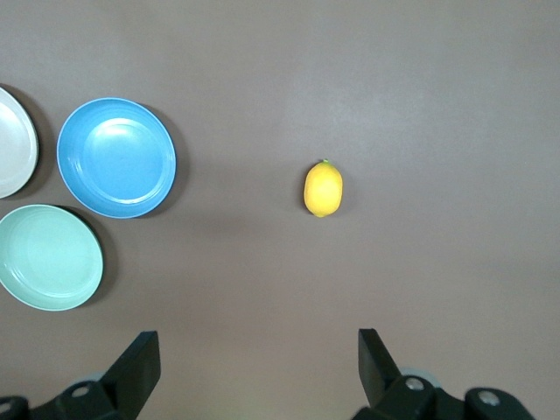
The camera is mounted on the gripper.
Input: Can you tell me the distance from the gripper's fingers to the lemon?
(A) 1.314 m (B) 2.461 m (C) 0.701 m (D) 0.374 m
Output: (D) 0.374 m
